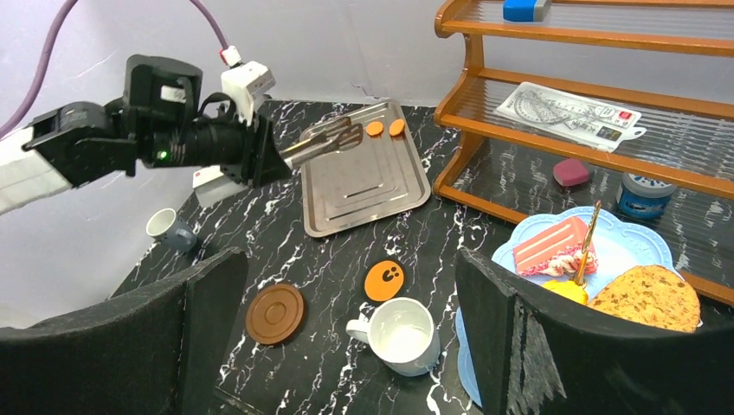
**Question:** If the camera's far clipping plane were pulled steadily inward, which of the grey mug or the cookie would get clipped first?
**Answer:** the grey mug

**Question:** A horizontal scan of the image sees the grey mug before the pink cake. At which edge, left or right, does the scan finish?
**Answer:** right

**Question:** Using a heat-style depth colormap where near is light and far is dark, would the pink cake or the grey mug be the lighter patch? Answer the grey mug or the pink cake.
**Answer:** the pink cake

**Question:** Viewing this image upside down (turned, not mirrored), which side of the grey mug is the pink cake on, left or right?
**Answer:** left

